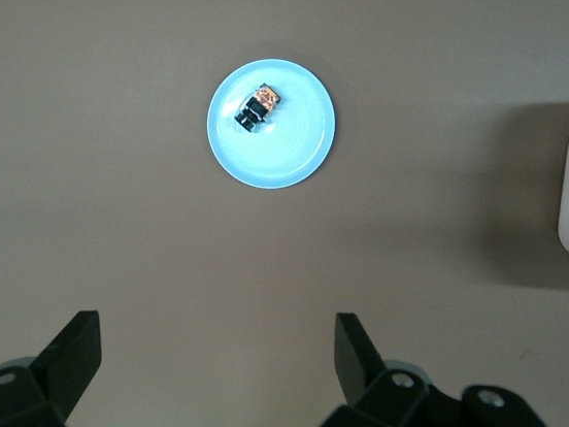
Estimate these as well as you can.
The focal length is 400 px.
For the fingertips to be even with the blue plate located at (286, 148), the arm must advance 436 millimetres.
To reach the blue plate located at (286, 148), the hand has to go right.
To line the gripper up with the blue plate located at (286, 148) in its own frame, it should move 74 millimetres right and 77 millimetres up.
